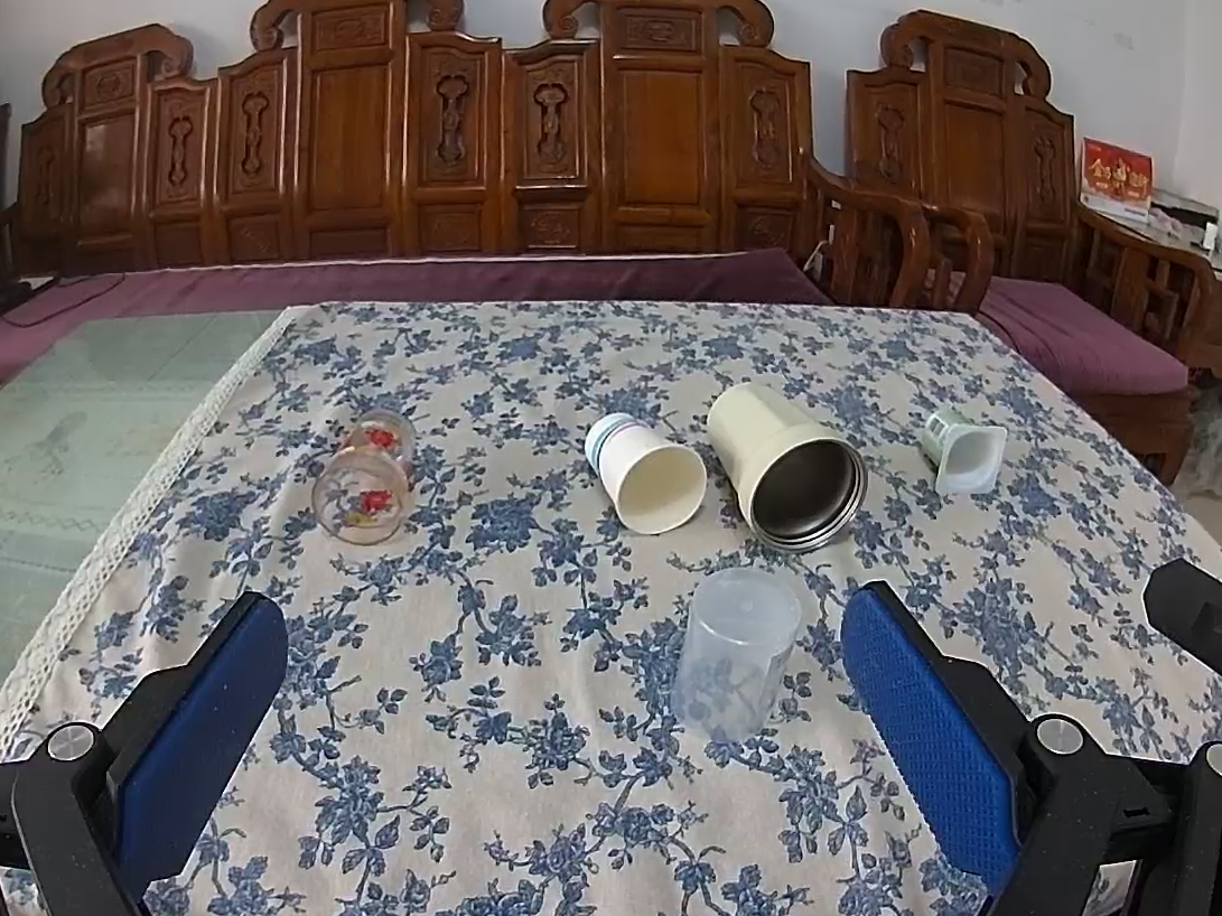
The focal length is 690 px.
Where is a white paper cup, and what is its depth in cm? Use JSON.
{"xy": [644, 474], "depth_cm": 47.3}
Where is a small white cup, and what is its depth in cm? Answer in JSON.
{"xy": [969, 448], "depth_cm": 51.5}
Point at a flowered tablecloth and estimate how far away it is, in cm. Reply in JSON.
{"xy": [524, 815], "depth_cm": 29.2}
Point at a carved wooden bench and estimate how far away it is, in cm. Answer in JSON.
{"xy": [547, 166], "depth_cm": 146.8}
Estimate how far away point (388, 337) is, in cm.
78.2
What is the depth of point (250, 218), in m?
1.481
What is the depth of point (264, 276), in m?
1.384
